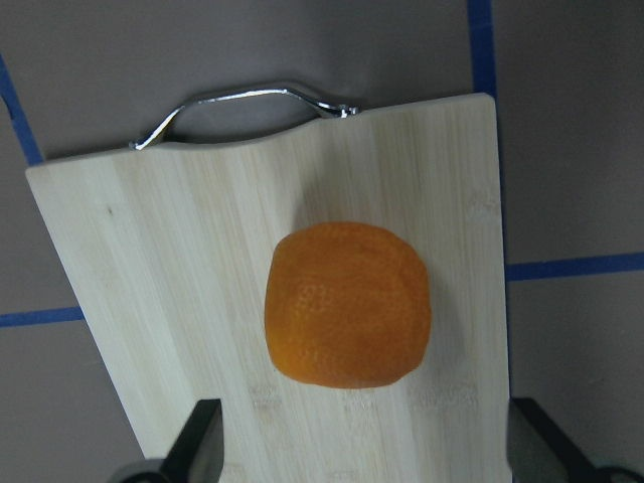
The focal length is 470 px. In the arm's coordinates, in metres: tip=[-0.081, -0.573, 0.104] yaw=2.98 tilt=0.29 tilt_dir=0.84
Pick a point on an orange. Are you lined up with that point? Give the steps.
Orange: at (347, 314)
Where the gripper would land: (365, 377)
Gap right in the picture ≈ -0.007 m
Gap up in the picture ≈ 0.025 m
Picture right, in the arm's axes = (cos(yaw), sin(yaw)) = (cos(2.98), sin(2.98)) = (-0.987, 0.161)
Picture up, in the arm's axes = (-sin(yaw), cos(yaw)) = (-0.161, -0.987)
Move = gap right · picture right + gap up · picture up = -0.007 · (-0.987, 0.161) + 0.025 · (-0.161, -0.987) = (0.003, -0.026) m
Goal = tip + move = (-0.081, -0.573) + (0.003, -0.026) = (-0.078, -0.599) m
Distance to move = √(0.003² + (-0.026)²) = 0.026 m
Lined up (within 0.02 m)? 0.026 ≥ 0.02, so no
